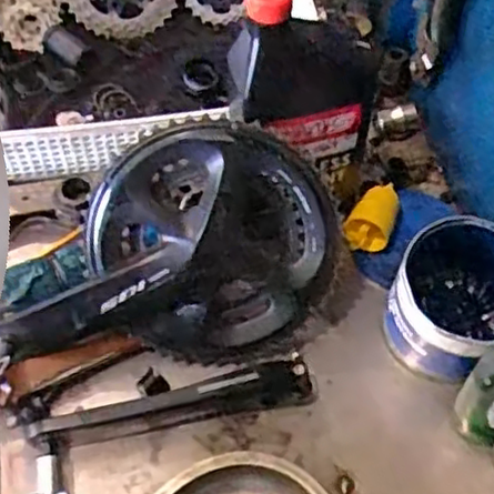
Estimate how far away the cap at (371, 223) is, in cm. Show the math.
Endpoints: (387, 183), (359, 252)
True span ≈ 6.6 cm
Span in the image = sqrt((387 - 359)^2 + (252 - 183)^2) = 74 px
Focal length ≈ 750 px
Depth = focal length * true span / span in the image = 750 * 6.6 / 74 = 66.9 cm
